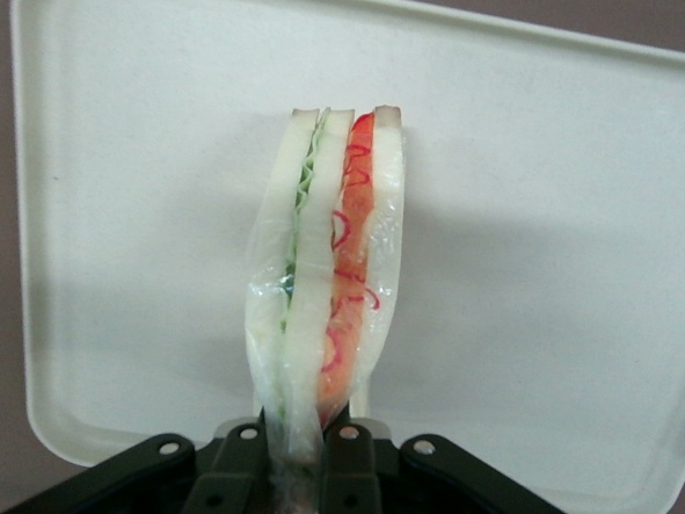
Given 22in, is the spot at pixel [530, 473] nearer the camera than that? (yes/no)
yes
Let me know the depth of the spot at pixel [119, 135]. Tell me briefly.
Maybe 8.6in.
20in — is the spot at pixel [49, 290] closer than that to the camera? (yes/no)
yes
